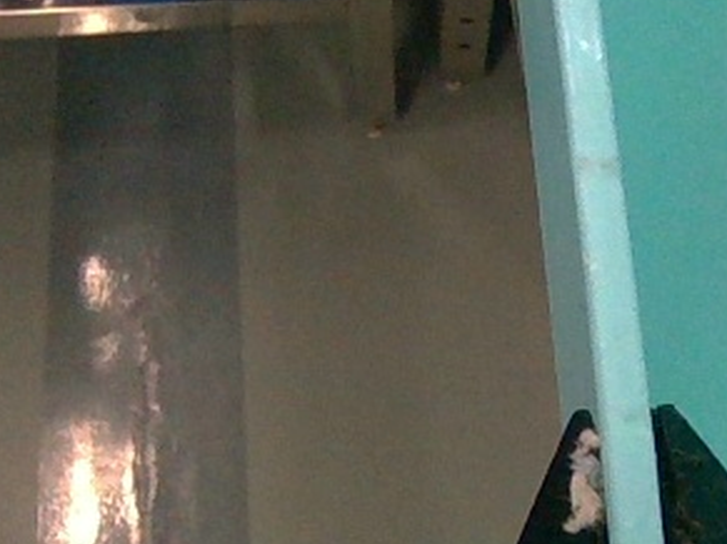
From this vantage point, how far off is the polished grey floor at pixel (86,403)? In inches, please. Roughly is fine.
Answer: 37in
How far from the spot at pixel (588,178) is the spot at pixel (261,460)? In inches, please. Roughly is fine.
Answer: 36in
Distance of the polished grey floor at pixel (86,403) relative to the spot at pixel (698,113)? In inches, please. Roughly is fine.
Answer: 32in
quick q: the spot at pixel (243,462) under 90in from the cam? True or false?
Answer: True
